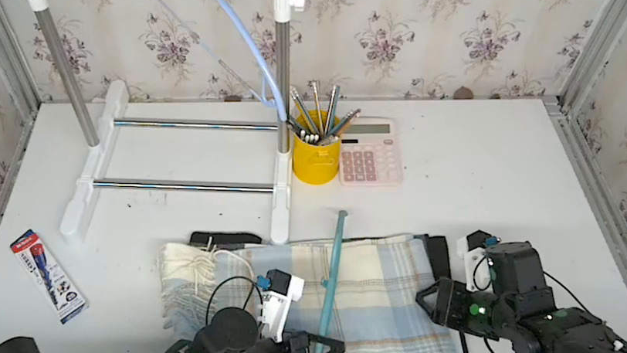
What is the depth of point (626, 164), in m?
1.101
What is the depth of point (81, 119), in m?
1.024
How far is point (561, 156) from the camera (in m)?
1.146
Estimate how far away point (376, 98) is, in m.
1.261
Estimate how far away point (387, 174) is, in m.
1.087
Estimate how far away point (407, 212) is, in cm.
104.9
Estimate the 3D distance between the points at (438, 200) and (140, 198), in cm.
56.4
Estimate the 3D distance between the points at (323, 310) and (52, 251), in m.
0.505
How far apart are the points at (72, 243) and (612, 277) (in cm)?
94.2
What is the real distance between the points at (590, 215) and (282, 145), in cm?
58.9
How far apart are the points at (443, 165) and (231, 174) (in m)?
0.421
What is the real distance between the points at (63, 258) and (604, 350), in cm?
81.8
